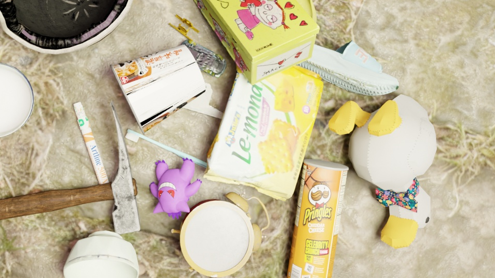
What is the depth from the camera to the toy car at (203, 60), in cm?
83.1
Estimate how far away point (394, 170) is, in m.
0.75
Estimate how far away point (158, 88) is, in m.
0.71
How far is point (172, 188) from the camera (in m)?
0.76
